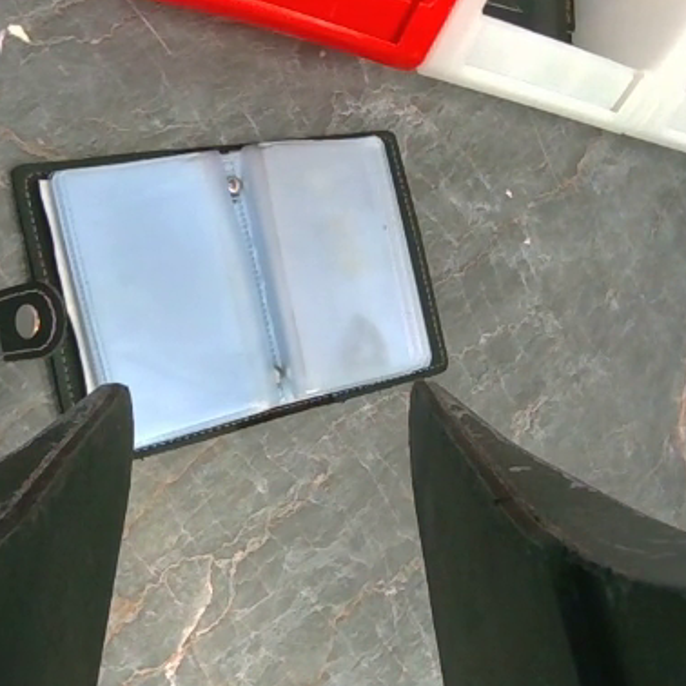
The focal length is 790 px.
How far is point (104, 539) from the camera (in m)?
0.121
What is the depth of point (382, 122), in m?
0.335
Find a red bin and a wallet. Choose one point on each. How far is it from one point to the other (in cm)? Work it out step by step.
Red bin: at (371, 11), depth ~ 28.9 cm
Wallet: at (225, 293), depth ~ 27.8 cm
Offset across the image ~ 11.7 cm
Depth offset = 28.9 - 27.8 = 1.1 cm
Total distance = sqrt(offset across the image**2 + depth offset**2) = sqrt(11.7**2 + 1.1**2) = 11.8 cm
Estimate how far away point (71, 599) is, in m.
0.102
